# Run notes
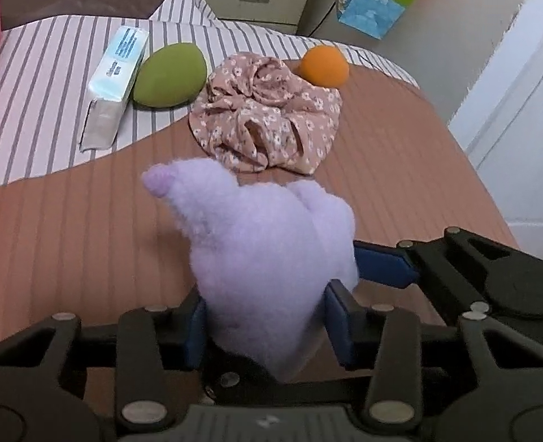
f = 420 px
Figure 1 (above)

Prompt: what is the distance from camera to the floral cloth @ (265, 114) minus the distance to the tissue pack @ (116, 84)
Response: Something like 39 mm.

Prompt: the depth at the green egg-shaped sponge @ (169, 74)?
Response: Close to 252 mm.

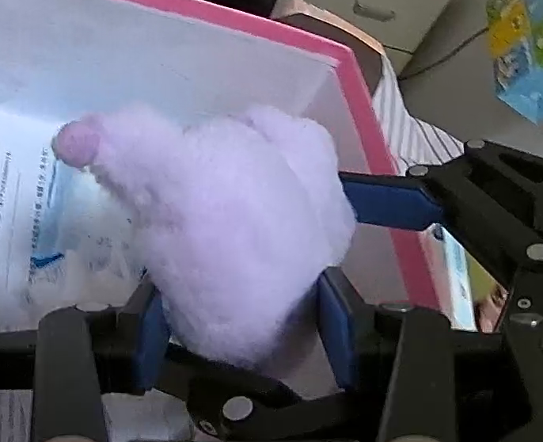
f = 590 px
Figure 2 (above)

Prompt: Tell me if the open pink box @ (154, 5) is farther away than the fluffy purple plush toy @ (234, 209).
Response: Yes

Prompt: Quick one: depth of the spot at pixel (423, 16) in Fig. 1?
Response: It's about 698 mm away.

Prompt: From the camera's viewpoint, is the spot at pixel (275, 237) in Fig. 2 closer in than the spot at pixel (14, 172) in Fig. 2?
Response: Yes

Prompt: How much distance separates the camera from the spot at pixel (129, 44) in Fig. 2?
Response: 293 mm.

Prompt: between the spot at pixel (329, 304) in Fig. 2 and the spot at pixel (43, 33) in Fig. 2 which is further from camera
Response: The spot at pixel (43, 33) in Fig. 2.

